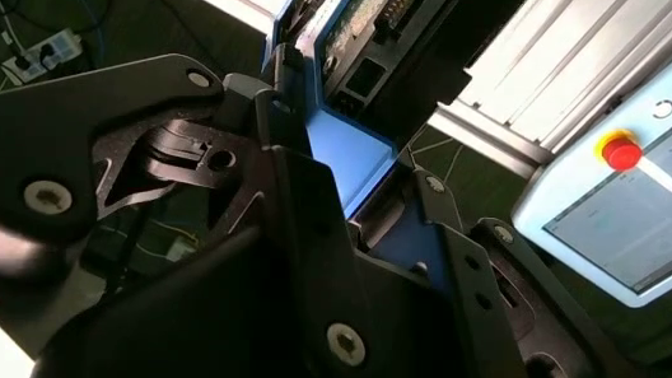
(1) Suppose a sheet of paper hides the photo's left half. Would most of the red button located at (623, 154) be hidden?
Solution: no
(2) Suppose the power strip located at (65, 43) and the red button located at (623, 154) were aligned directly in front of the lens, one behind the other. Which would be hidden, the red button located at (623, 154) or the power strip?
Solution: the power strip
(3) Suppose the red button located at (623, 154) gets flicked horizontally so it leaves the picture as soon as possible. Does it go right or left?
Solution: right
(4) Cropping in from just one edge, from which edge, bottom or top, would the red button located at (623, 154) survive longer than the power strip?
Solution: top
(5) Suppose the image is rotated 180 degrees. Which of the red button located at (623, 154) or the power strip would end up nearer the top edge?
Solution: the red button
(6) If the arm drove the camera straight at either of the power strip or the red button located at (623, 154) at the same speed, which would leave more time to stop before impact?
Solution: the power strip
